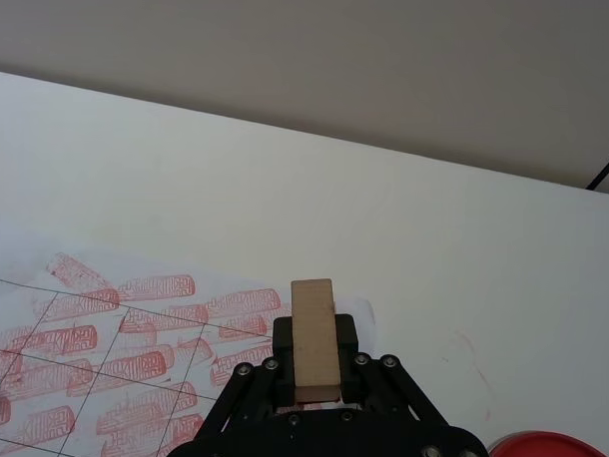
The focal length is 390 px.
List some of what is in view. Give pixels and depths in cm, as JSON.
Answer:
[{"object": "red round dish", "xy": [556, 453], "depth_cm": 14.1}, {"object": "stamp", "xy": [314, 338], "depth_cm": 15.4}]

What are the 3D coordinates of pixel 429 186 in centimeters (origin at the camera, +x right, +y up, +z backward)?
(6.6, 2.2, -20.7)

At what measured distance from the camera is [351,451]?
0.340 ft

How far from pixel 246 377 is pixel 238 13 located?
192 millimetres

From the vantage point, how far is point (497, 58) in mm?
198

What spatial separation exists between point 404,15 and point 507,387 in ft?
0.585

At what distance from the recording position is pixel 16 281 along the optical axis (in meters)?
0.184

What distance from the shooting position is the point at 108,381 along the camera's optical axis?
0.160 meters

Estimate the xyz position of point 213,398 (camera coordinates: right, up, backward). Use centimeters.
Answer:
(-3.7, -6.9, -15.7)

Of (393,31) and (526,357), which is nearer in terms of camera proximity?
(526,357)

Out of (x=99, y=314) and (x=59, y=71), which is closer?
(x=99, y=314)

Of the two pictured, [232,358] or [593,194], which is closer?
[232,358]

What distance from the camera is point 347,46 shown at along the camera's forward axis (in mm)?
216

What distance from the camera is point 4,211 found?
0.202 meters

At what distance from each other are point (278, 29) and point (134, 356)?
0.605 feet

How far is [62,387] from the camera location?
160 millimetres

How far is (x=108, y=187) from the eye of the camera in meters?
0.208

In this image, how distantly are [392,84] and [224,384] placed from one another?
0.182 metres
